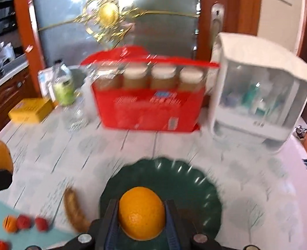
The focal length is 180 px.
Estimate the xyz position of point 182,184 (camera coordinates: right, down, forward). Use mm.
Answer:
(64, 126, 366)

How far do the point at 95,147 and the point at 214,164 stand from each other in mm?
315

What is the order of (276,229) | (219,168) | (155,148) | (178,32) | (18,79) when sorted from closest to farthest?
(276,229), (219,168), (155,148), (178,32), (18,79)

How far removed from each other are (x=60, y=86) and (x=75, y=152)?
271mm

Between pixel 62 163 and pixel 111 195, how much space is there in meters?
0.181

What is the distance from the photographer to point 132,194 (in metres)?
0.107

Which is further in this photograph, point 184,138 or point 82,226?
point 184,138

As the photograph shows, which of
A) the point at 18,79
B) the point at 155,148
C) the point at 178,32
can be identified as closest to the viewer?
the point at 155,148

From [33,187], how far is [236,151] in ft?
1.817

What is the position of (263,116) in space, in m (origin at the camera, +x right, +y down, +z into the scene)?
(0.285, -0.034, 0.398)

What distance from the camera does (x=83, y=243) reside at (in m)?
0.064

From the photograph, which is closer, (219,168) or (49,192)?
(49,192)

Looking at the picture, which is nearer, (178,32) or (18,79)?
(178,32)

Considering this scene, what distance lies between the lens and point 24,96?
1.390 metres

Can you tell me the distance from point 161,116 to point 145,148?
0.313 feet

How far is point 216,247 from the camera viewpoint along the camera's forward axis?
6.2 centimetres

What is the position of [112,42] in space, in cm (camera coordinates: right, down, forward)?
(-13.9, -29.8, 57.4)

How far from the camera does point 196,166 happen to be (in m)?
0.418

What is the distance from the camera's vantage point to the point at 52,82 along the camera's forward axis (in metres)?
0.566

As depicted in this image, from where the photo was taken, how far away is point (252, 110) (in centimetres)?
41.2

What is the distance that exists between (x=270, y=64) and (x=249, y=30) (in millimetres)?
211

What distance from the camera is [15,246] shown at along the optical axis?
21.9 centimetres

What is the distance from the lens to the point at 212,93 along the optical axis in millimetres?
476
